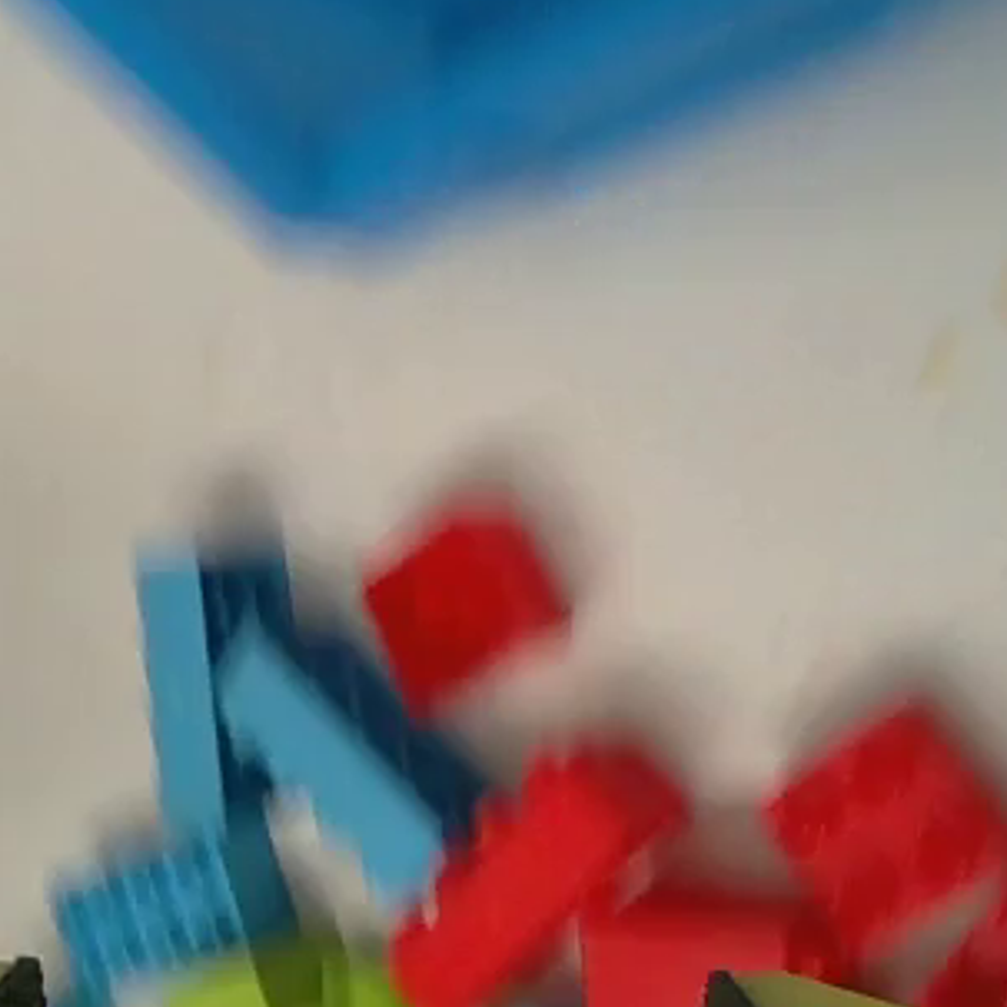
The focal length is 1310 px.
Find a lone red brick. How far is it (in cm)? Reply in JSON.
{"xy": [463, 593], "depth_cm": 26.4}
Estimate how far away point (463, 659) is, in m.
0.267
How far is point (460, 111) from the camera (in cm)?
21.8
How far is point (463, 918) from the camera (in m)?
0.257
